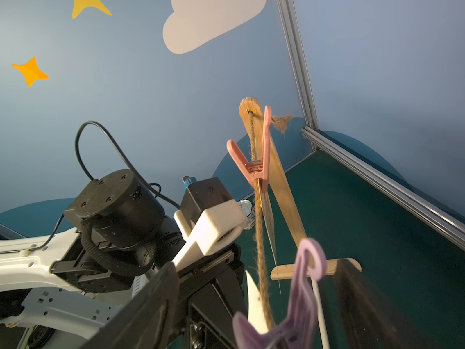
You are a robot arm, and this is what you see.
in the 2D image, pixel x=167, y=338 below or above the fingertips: Below
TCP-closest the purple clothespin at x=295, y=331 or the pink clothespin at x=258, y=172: The purple clothespin
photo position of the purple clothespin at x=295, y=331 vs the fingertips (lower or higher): Lower
